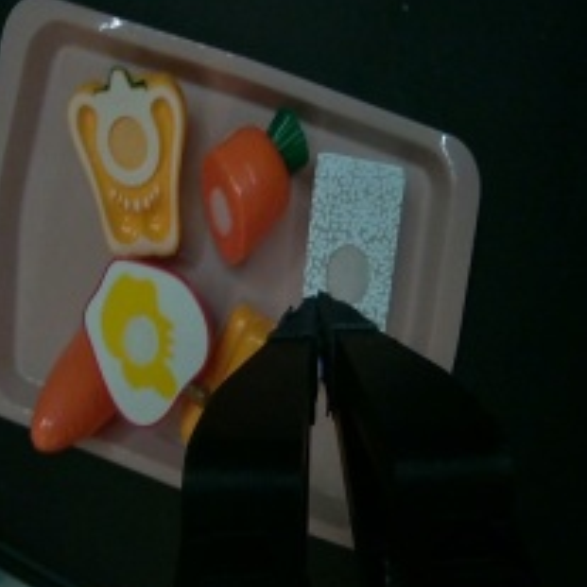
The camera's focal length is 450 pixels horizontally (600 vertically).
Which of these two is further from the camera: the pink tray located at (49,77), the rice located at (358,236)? The pink tray, it's more distant.
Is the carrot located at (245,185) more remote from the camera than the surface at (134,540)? No
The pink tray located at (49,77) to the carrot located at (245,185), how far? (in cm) Just about 11.8 centimetres.
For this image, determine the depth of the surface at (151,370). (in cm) Approximately 20.3 centimetres.
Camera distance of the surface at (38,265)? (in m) The depth is 0.231 metres.
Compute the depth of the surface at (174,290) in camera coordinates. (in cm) Somewhere near 19.9 centimetres.
